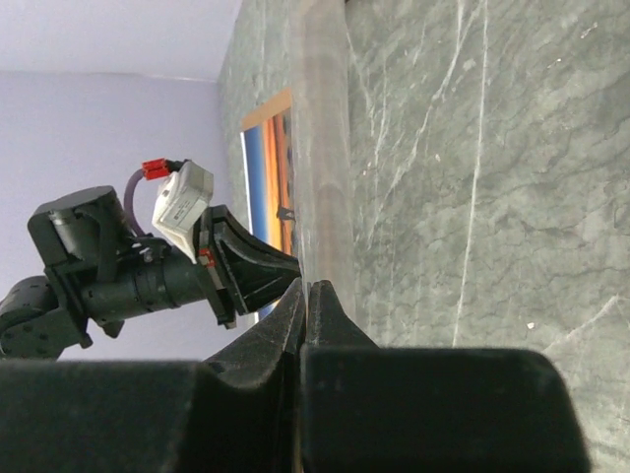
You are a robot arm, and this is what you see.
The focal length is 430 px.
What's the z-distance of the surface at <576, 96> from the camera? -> 0.168 m
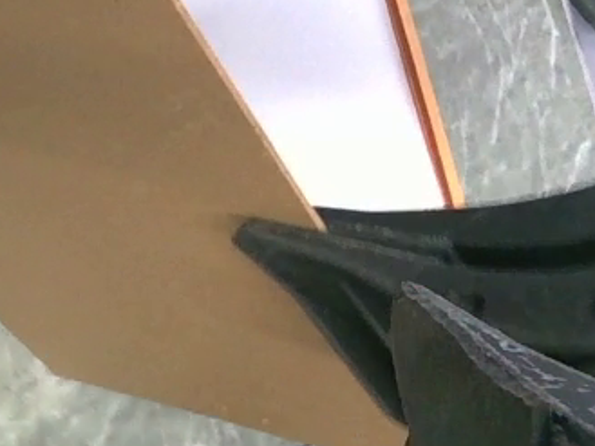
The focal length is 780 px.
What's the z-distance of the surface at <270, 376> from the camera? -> 0.320 m
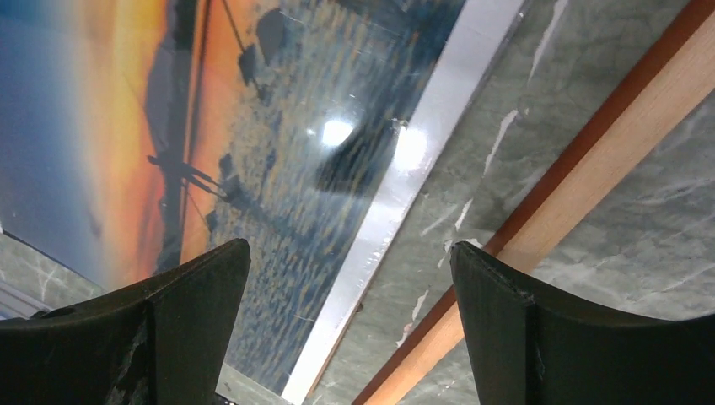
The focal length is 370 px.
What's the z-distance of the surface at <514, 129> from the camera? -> 0.137 m
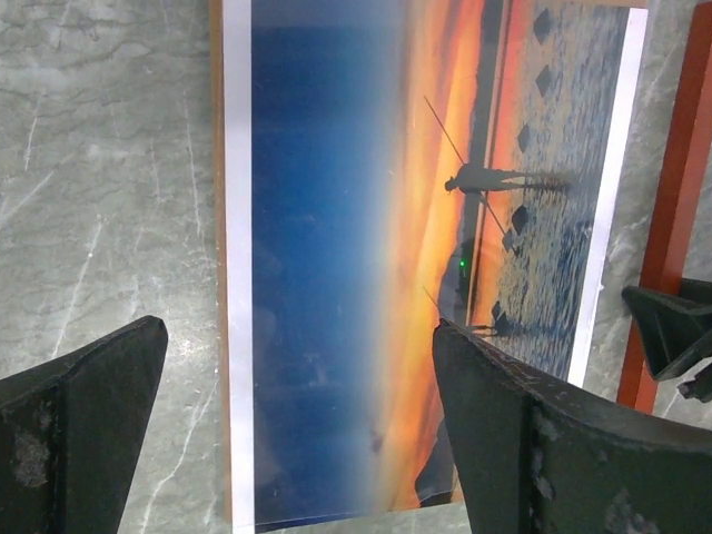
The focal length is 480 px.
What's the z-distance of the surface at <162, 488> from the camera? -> 0.342 m
